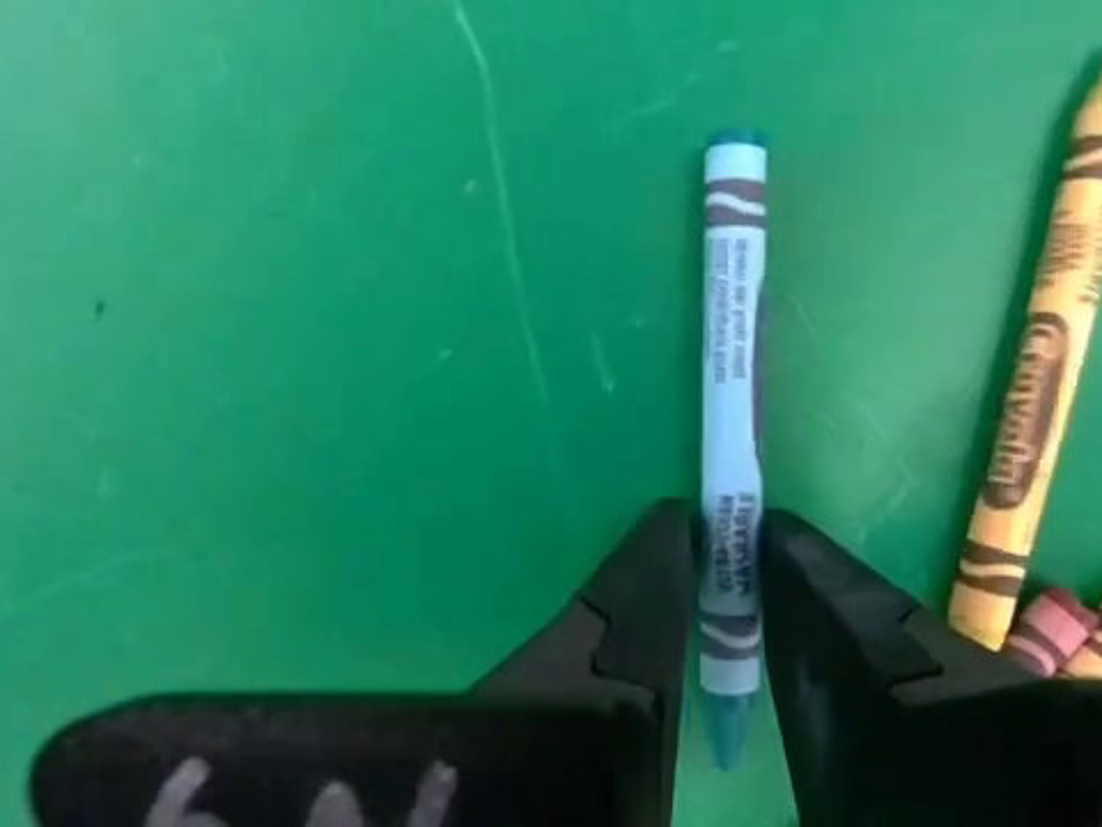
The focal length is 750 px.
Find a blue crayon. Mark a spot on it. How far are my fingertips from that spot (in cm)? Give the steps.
Where the fingertips would meet: pixel (715, 544), depth ≈ 10.9 cm
Blue crayon: pixel (731, 345), depth ≈ 10.3 cm
Ahead = object depth - fingertip depth = 10.3 - 10.9 = -0.6 cm
Right of the fingertips ≈ 0.2 cm
Down from the fingertips ≈ -2.8 cm
Total distance = √(ahead² + right² + down²) = √((-0.6)² + 0.2² + (-2.8)²) = 2.9 cm
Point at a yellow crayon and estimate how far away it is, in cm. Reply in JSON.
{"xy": [1050, 345], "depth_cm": 10.6}
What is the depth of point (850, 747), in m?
0.066
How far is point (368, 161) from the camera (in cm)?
10.7
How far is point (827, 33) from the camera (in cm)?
11.0
